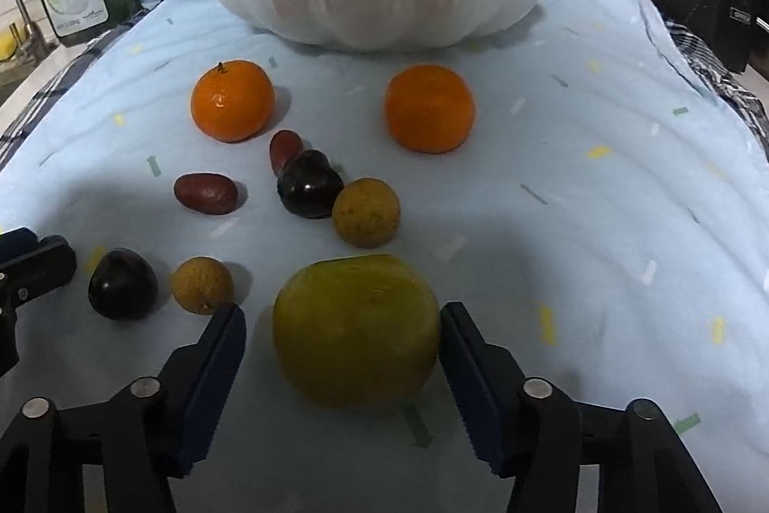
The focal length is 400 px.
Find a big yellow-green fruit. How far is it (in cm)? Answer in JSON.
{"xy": [355, 329], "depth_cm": 9.2}
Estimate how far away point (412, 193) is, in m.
0.17
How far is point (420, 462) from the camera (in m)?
0.10
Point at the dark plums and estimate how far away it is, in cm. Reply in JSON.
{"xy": [309, 183], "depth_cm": 15.7}
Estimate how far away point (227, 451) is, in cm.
10.5
